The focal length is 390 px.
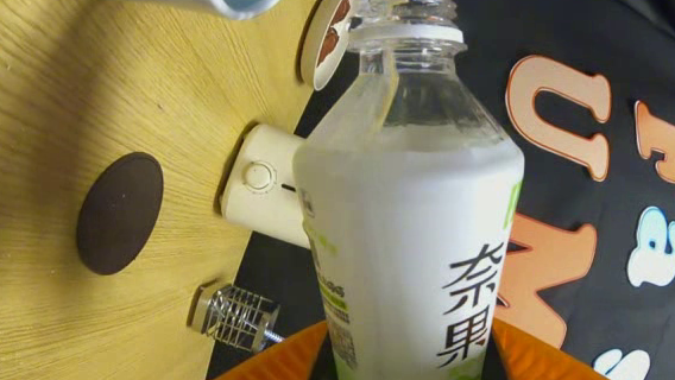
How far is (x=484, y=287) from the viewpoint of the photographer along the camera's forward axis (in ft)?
0.297

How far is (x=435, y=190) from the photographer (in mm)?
75

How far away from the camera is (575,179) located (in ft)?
2.239

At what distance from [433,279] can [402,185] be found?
0.091ft

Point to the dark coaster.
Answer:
(119, 213)

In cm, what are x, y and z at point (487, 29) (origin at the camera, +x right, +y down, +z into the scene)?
(30.6, -38.9, 70.8)

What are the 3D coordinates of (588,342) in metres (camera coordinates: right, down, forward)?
(0.511, 0.395, 0.646)

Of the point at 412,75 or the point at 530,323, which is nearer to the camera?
the point at 412,75

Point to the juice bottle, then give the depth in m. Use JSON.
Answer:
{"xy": [411, 239], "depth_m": 0.080}

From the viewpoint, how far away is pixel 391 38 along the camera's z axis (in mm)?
84

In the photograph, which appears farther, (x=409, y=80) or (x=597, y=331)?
(x=597, y=331)

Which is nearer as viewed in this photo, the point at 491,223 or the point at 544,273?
the point at 491,223

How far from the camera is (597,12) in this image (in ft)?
2.430

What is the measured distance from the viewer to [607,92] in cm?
71.6

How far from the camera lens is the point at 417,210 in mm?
77

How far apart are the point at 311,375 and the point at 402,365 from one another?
28mm

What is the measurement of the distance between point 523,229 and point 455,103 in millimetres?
664

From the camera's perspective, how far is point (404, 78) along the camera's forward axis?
0.087m

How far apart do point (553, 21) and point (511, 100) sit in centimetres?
29.0
